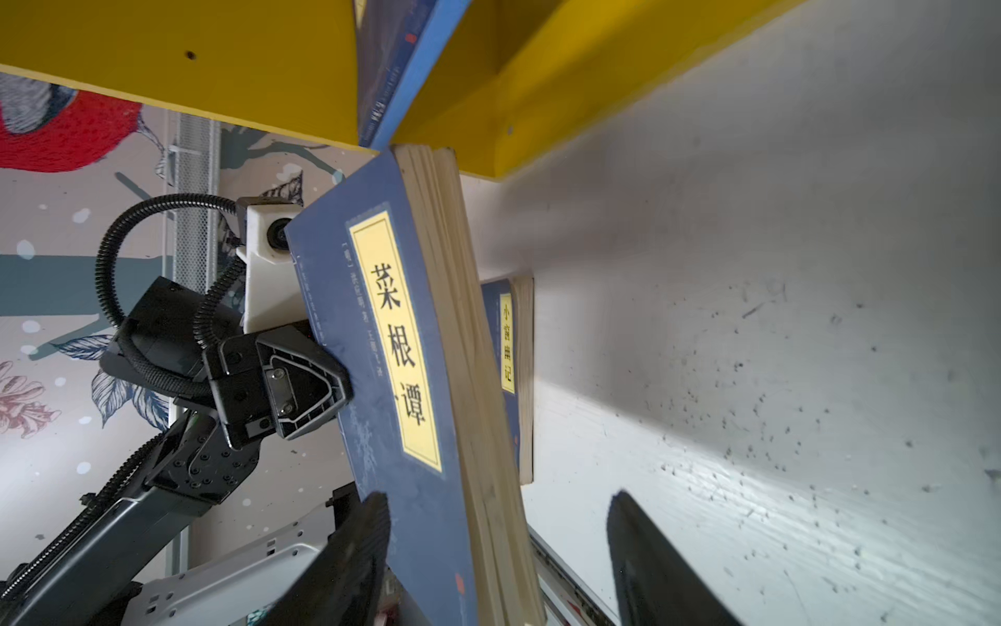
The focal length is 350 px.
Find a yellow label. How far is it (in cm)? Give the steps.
Location: (373, 236)
Edge pixels: (368, 218), (429, 466)
Span in the image = sqrt((429 - 368)^2 + (466 - 218)^2) = 255 px
Real span: about 9.2 cm
Distance from the camera = focal length * real span / span in the image = 350 * 9.2 / 255 = 12.6 cm
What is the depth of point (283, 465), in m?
0.67
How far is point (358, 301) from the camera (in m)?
0.15
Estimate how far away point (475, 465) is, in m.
0.12
